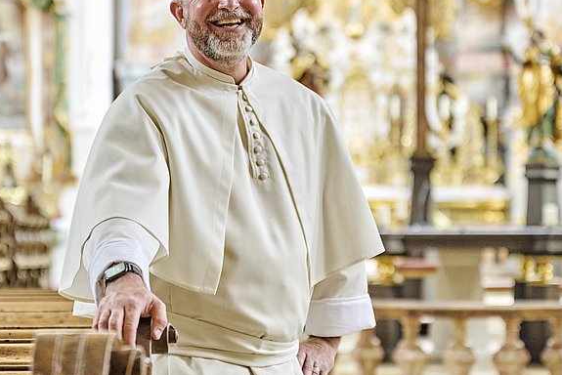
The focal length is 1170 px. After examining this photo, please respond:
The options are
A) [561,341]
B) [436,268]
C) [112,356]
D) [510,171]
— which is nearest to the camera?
[112,356]

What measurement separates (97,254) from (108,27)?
16.8 metres

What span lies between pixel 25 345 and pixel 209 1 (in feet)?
2.51

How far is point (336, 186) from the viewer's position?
239 cm

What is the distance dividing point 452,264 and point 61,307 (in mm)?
5063

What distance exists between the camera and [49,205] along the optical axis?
16051 millimetres

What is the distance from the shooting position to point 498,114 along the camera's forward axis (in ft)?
58.9

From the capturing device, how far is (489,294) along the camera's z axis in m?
12.0

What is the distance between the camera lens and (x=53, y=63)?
16.9 metres

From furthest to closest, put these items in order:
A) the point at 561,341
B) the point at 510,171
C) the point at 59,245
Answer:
the point at 510,171
the point at 59,245
the point at 561,341

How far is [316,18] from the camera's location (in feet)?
58.7

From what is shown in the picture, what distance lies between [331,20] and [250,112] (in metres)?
15.6

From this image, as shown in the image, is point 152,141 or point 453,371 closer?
point 152,141

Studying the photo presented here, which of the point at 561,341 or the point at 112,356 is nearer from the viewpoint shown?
the point at 112,356

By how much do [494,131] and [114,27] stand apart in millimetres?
6123

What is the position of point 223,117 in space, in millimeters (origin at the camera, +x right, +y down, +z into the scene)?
(-111, -134, 2252)

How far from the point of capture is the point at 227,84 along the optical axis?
229 cm

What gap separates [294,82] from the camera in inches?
93.4

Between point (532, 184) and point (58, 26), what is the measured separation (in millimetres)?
9485

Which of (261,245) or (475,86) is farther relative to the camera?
(475,86)

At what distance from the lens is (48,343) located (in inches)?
61.1

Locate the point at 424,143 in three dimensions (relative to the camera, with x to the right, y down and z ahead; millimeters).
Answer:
(1068, -331, 8787)

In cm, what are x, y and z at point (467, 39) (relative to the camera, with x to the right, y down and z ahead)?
(289, -230, 1833)
